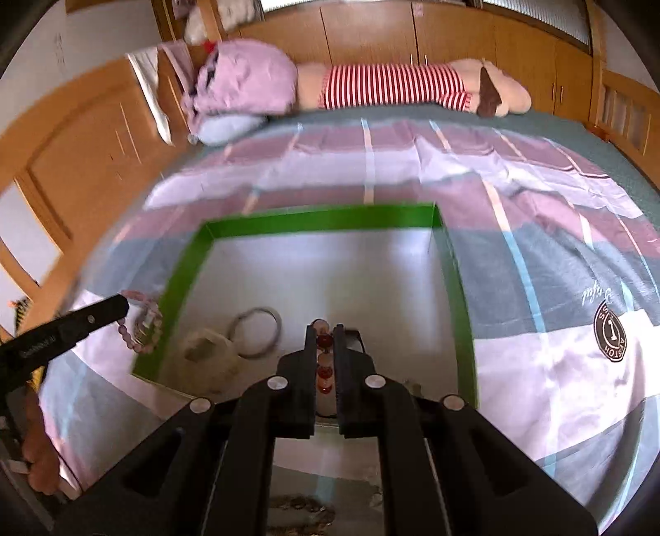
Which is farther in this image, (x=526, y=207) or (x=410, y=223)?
(x=526, y=207)

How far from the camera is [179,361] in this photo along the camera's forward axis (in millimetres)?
213

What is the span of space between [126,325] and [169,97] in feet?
2.477

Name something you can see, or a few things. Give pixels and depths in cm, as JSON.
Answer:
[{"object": "pale grey floor", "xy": [237, 271], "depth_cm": 31.9}]

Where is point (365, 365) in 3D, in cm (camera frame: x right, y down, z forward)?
(1.5, 3.6, 9.0)

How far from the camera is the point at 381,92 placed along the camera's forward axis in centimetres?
71.4

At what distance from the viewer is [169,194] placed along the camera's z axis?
1.821 ft

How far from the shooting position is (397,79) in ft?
2.230

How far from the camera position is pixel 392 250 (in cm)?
28.6

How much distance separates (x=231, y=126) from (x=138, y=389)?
753 mm

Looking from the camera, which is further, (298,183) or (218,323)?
(298,183)

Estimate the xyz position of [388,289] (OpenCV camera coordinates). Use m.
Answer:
(0.066, 0.022, 0.262)

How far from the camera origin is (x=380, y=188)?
1.280 feet

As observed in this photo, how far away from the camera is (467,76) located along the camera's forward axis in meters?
0.585

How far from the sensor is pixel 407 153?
0.457 metres

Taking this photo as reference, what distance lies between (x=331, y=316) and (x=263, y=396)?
0.609 feet

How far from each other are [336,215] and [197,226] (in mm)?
290

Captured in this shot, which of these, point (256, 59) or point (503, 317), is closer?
point (503, 317)
